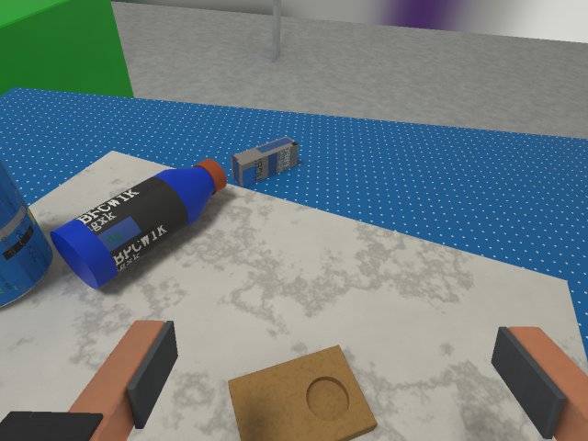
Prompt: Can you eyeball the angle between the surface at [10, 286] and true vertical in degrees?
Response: 0 deg

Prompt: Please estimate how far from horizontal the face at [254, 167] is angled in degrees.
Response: 90 deg

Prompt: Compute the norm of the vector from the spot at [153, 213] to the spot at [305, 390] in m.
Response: 0.157m

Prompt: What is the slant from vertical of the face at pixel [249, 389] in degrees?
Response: 90 deg

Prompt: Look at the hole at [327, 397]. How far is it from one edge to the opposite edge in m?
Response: 0.024m

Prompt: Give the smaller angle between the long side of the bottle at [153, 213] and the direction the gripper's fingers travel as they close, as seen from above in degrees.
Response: 56 deg

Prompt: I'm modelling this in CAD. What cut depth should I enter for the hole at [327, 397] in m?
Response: 0.005m

